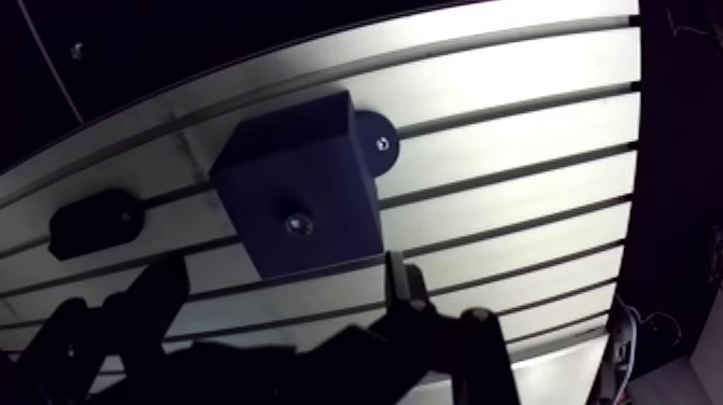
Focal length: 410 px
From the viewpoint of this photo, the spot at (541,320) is 37.7 centimetres away.
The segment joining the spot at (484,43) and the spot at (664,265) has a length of 212.1 centimetres.
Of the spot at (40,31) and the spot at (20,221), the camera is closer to the spot at (20,221).
